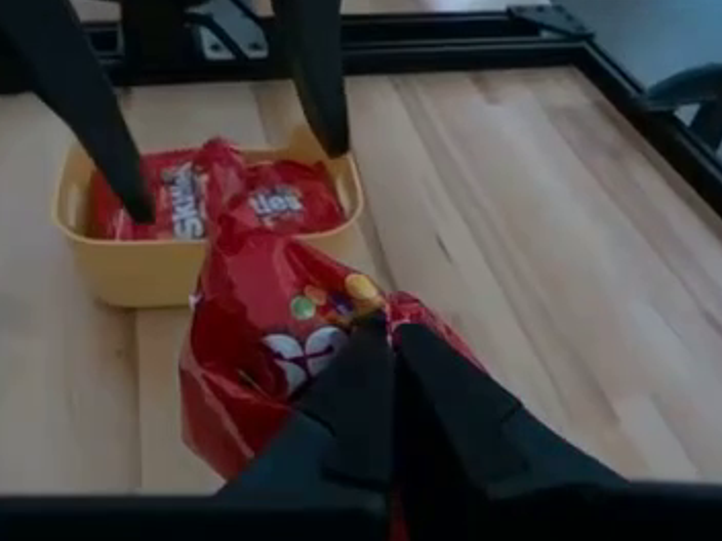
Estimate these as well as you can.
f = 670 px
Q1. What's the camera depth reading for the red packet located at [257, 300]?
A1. 0.115 m

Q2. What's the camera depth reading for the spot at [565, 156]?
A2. 0.496 m

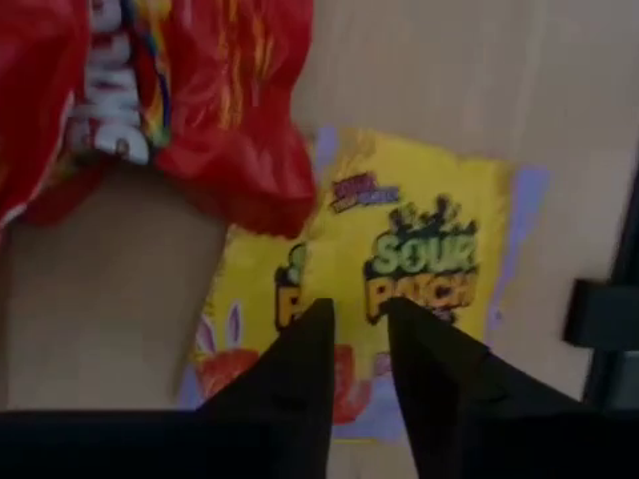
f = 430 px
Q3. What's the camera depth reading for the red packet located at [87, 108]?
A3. 0.081 m

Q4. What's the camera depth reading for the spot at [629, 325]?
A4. 0.163 m

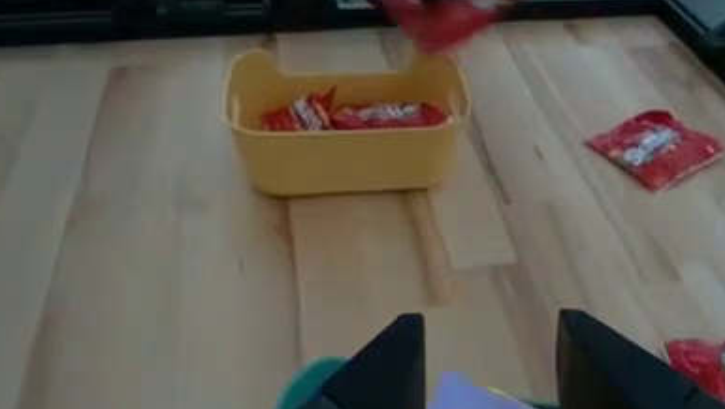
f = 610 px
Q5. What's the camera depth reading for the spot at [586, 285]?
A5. 0.353 m

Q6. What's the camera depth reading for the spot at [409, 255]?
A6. 0.372 m

